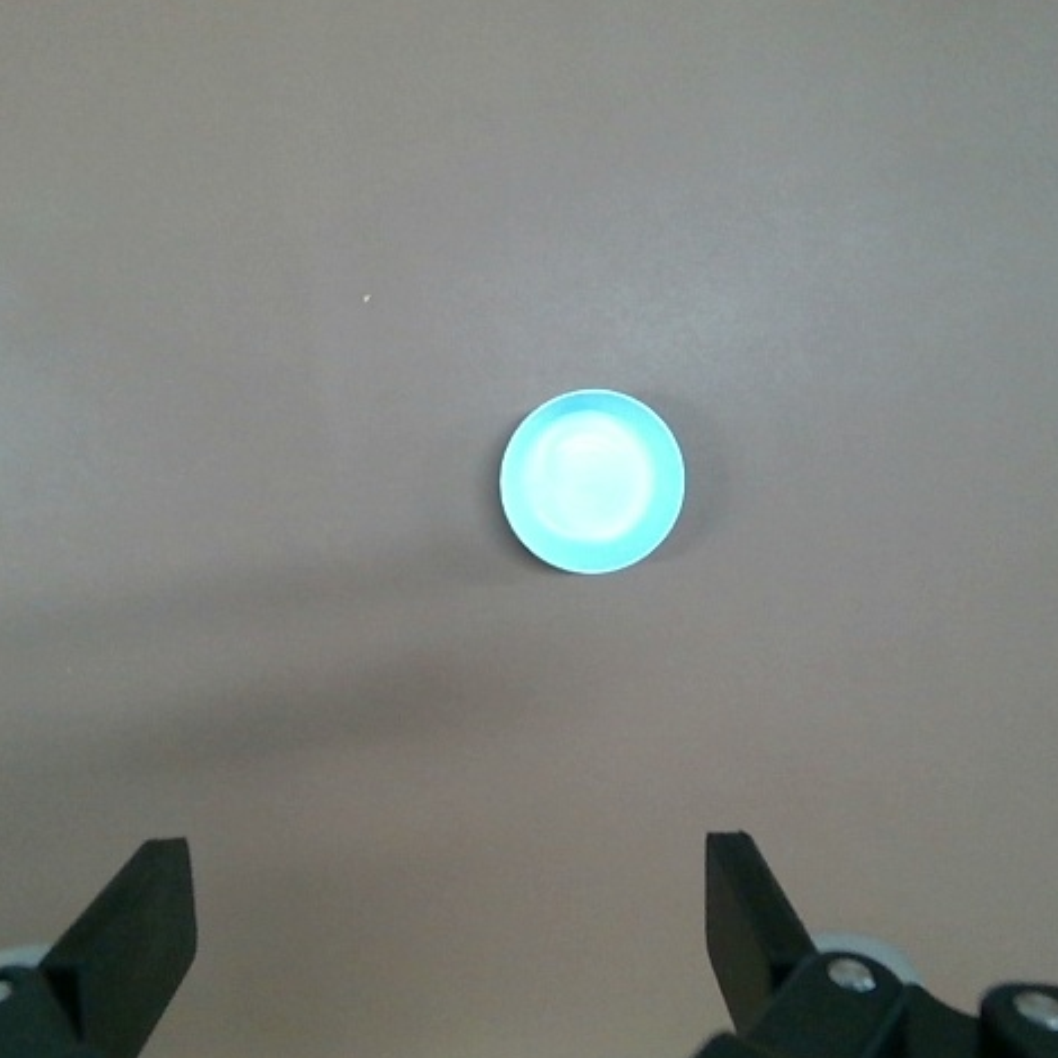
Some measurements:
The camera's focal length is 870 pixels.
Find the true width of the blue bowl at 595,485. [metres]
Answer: 0.120 m
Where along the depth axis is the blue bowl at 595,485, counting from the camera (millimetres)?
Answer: 593 mm
